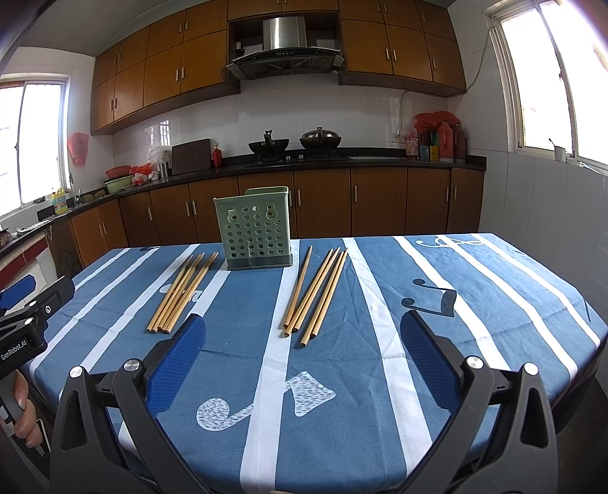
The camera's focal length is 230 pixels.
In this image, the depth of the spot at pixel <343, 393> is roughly 19cm.
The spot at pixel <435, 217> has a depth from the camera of 156cm.
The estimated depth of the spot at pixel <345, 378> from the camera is 21cm.
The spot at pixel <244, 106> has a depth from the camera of 177cm.
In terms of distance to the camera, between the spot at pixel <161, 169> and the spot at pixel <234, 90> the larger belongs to the spot at pixel <161, 169>.
